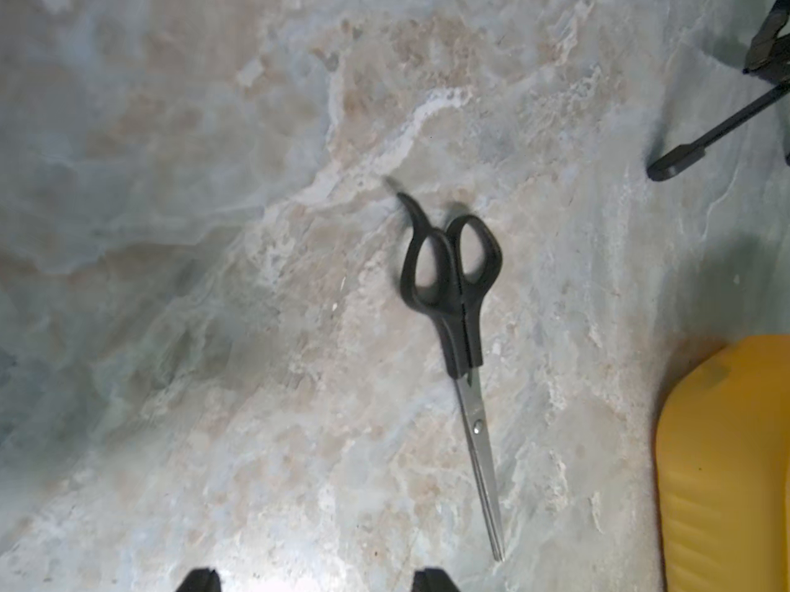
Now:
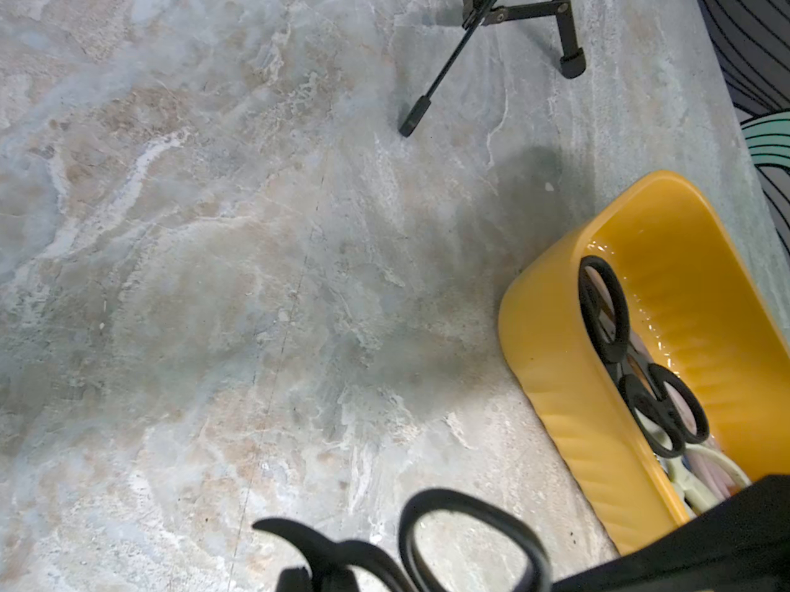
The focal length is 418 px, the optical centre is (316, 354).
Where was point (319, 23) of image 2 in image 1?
[619, 6]
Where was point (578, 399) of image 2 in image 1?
[737, 528]
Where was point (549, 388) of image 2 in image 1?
[700, 500]
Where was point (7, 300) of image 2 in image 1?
[249, 244]
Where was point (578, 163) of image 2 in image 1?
[765, 262]
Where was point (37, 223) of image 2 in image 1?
[301, 154]
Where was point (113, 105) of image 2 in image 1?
[409, 26]
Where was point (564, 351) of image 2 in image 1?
[752, 481]
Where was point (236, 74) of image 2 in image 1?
[532, 38]
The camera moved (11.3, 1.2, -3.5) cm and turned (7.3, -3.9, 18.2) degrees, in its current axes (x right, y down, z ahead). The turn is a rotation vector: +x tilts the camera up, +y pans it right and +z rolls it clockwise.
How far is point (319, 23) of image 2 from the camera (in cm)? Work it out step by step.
Match in image 1: (619, 6)
Lens distortion: small, but non-square pixels can throw off triangulation
Depth by eye: about 26.1 cm
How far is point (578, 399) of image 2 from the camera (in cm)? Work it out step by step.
Match in image 1: (737, 528)
Lens distortion: small, but non-square pixels can throw off triangulation
Depth by eye: about 23.3 cm
